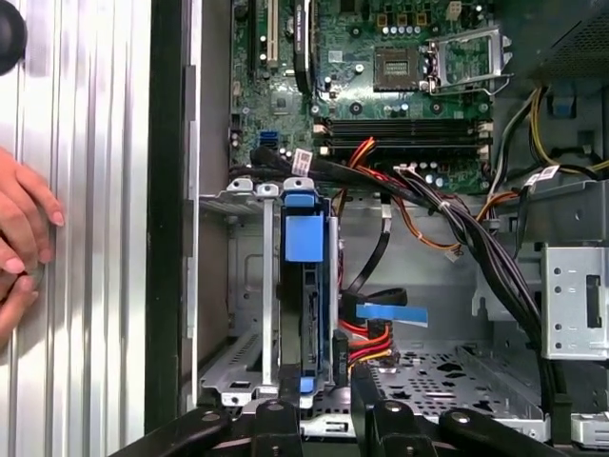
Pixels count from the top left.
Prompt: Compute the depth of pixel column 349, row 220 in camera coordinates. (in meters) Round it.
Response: 0.37 m

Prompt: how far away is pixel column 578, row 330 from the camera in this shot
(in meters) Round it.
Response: 0.20 m

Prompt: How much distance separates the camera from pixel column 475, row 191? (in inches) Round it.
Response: 14 in

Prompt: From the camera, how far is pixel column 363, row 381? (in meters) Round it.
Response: 0.14 m

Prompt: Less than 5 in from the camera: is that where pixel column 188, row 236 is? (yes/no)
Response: No

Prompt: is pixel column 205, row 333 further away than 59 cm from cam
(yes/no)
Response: No

